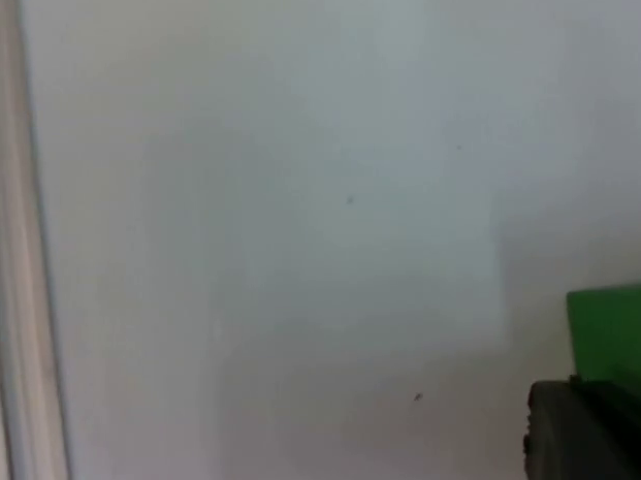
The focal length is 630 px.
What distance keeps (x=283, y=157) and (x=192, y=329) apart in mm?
44

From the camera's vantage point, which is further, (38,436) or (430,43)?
(430,43)

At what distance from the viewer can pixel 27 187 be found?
138 millimetres

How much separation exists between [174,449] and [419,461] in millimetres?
54

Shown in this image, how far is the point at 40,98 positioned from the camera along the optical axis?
141mm

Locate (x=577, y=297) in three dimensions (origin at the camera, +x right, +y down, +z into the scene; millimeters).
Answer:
(59, 13, 146)

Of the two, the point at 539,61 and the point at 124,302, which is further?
the point at 539,61

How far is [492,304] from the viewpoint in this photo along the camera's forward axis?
149 mm

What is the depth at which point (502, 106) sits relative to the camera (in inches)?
6.14

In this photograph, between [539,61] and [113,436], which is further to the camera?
[539,61]

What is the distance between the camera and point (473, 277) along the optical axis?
0.149 meters

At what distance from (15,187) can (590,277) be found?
13.3 cm

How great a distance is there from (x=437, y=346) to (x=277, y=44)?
0.080 m

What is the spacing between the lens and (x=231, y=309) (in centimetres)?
14.0

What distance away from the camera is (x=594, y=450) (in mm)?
90

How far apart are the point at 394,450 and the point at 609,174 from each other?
0.085 metres

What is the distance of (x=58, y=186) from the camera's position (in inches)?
5.48

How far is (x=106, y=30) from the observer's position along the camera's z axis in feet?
0.476

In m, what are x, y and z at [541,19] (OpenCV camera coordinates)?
(0.055, -0.055, 0.160)

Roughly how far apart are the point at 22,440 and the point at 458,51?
0.132 metres

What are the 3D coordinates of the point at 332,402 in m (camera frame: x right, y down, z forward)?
(0.003, 0.036, 0.141)
